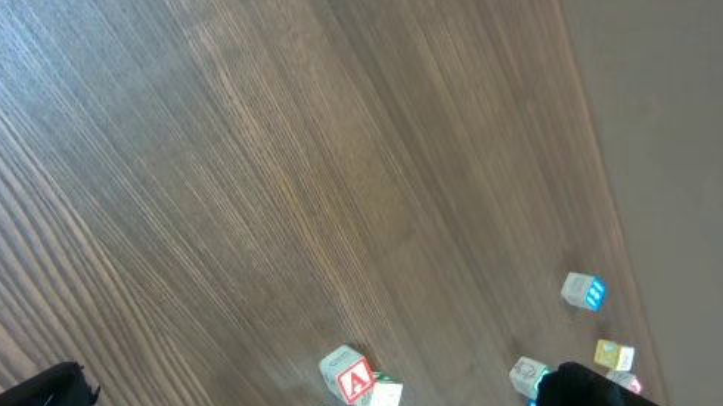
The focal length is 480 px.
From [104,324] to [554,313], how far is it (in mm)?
467

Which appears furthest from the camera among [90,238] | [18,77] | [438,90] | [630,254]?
[630,254]

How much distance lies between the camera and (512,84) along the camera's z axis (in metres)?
0.49

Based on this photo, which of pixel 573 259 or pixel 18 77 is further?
pixel 573 259

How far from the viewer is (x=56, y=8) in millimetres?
270

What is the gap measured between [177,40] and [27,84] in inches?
3.72

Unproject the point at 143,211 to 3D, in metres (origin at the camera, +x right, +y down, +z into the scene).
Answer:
(-0.143, 0.006, 0.305)

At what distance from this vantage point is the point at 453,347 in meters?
0.47

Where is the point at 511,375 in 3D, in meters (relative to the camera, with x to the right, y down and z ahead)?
(0.160, 0.186, 0.522)

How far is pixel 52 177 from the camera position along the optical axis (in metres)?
0.28

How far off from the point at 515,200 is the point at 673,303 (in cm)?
29.7

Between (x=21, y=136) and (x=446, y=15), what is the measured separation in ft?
1.14

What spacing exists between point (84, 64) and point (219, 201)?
0.12 m

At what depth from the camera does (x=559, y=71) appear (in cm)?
52.8

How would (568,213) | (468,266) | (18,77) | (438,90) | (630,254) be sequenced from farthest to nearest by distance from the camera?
(630,254) > (568,213) > (468,266) > (438,90) > (18,77)

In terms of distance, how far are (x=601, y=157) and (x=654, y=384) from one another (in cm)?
35.7

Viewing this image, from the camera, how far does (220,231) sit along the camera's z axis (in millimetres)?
335

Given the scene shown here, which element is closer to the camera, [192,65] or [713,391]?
[192,65]

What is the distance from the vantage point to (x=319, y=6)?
0.37 metres

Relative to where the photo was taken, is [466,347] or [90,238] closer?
[90,238]

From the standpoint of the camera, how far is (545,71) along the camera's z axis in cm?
51.5

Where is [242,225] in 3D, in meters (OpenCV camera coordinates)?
(-0.087, 0.016, 0.344)

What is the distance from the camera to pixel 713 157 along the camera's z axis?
0.50 meters
